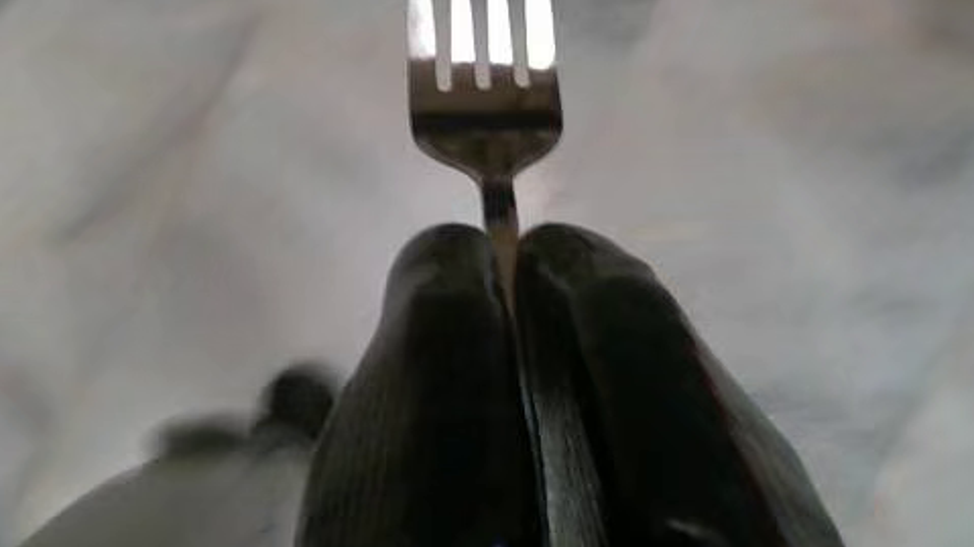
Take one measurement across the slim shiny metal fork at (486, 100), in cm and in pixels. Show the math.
Actual span ≈ 2.2 cm
Opposite edges: (412, 107), (558, 95)
Span in the image = √((558 − 412)² + (107 − 95)²) = 146 px
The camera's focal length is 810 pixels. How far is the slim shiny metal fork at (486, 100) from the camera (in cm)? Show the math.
Distance = focal length × actual span / span in the image = 810 × 2.2 / 146 = 12.2 cm
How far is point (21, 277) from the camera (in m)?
0.646
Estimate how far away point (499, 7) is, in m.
0.118
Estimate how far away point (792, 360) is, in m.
0.632
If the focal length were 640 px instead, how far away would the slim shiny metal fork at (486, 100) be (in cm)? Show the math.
Distance = focal length × actual span / span in the image = 640 × 2.2 / 146 = 9.6 cm
